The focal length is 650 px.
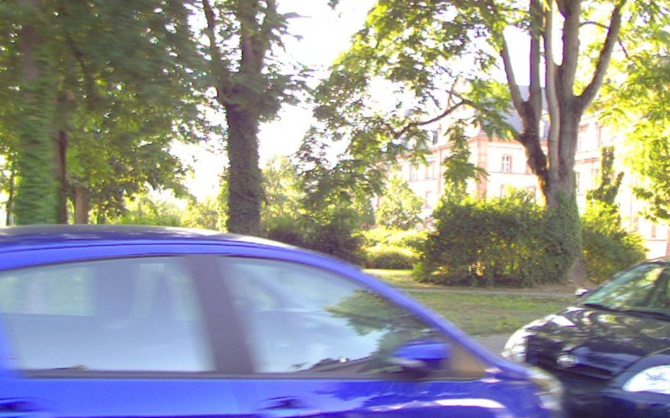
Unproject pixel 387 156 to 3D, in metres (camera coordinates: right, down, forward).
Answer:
(1.72, -1.70, 22.32)

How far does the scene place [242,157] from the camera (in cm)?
1656

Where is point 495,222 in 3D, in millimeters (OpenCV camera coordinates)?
(4650, 412, 19308)

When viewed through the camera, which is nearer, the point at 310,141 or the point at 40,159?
the point at 40,159

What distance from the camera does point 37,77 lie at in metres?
7.57

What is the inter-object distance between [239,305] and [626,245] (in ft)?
71.3

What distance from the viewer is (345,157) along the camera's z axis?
2281 cm

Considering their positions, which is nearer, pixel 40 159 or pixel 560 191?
pixel 40 159

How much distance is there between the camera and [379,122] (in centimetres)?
2283

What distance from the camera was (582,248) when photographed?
20.2 m

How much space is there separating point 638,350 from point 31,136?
21.6 ft

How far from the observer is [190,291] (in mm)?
2319

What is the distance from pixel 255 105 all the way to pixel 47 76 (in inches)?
276

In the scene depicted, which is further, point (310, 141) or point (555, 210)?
point (310, 141)

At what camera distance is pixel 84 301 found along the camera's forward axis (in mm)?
3194

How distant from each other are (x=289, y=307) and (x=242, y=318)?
5.55 feet

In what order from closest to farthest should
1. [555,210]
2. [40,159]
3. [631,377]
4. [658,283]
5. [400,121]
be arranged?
[631,377] → [658,283] → [40,159] → [555,210] → [400,121]

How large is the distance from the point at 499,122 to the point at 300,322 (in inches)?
698

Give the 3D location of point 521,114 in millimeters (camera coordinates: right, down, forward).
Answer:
(5802, -2823, 20985)

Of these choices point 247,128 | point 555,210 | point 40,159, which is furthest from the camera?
point 555,210

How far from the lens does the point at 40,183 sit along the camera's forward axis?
7.55 meters

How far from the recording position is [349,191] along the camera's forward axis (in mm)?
22634

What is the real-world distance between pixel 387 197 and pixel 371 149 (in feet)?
180
